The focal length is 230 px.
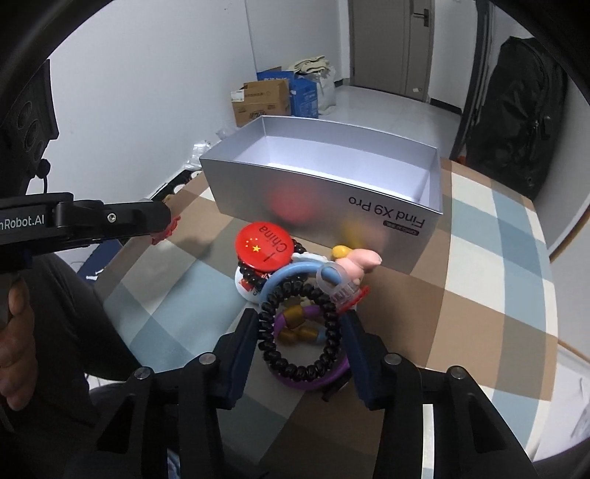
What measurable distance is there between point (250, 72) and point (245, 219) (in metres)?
1.273

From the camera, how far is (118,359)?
122mm

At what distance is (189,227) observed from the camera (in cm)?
20.0

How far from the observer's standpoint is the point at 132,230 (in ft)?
0.324

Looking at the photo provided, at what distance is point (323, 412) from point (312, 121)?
0.772 ft

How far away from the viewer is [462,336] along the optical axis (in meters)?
0.122

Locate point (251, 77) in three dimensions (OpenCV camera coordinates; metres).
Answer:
(-0.282, -1.014, 0.976)

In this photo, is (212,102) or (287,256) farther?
(212,102)

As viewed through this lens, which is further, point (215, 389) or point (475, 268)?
point (475, 268)

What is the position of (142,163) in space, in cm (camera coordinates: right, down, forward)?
(-67.0, -39.3, 73.0)

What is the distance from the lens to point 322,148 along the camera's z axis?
0.213 meters

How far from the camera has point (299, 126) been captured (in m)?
0.202

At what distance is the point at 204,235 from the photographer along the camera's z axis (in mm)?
192

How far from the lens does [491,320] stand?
0.405ft

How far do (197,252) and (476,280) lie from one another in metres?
0.237

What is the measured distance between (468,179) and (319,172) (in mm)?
201

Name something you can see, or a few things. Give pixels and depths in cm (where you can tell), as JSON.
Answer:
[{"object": "red round China badge", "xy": [263, 246], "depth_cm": 15.7}, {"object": "open silver box", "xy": [325, 192], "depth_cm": 13.5}, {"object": "black coil hair tie", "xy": [295, 332]}, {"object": "blue ring", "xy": [291, 276]}]

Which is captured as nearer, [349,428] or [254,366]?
[349,428]
